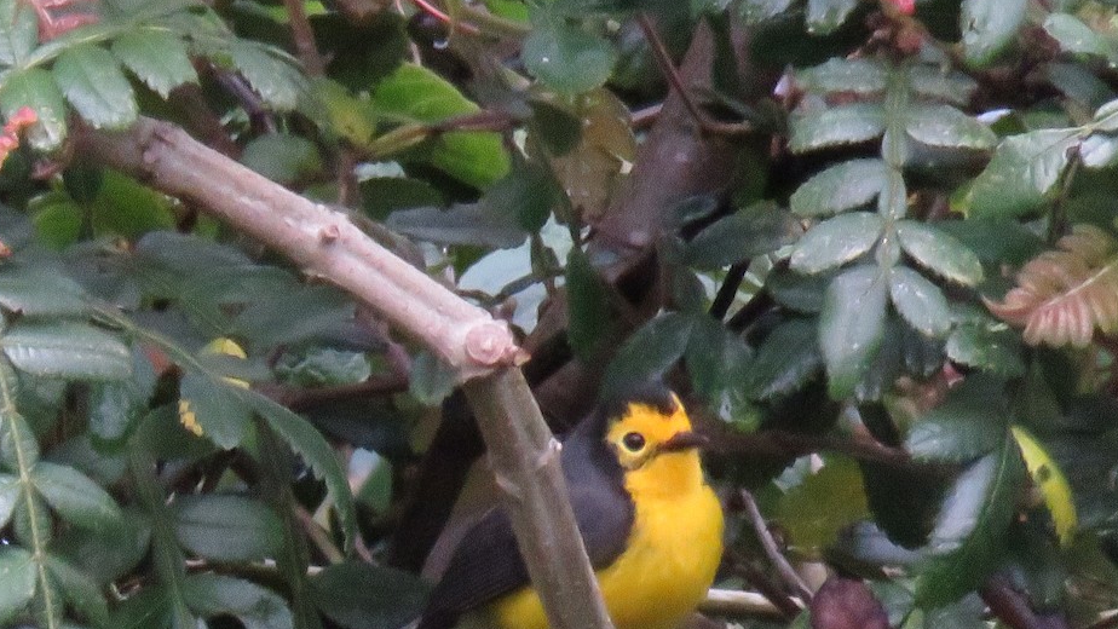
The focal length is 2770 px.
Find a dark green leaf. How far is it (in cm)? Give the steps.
Location: (970, 527)
Opposite edges: (929, 607), (1010, 445)
Apparent span = sqrt((1010 - 929)^2 + (607 - 445)^2) = 181 px
Actual span: about 5.1 cm
Depth = focal length * actual span / apparent span = 2770 * 5.1 / 181 = 78.0 cm
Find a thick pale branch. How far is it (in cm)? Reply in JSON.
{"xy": [490, 403], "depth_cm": 68.4}
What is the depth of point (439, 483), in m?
0.993
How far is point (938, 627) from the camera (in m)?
0.860
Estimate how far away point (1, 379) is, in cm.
74.8
